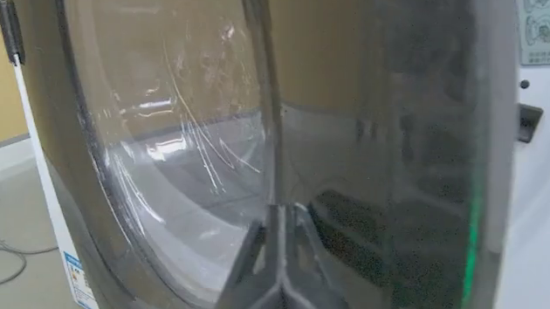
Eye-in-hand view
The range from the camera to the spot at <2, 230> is 34.8 inches.
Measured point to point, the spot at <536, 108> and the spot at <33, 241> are 35.8 inches apart.
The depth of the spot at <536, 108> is 10.0 inches.
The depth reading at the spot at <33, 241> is 33.8 inches.
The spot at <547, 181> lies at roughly 10.0 inches from the camera.
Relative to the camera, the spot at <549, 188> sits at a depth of 10.0 inches.
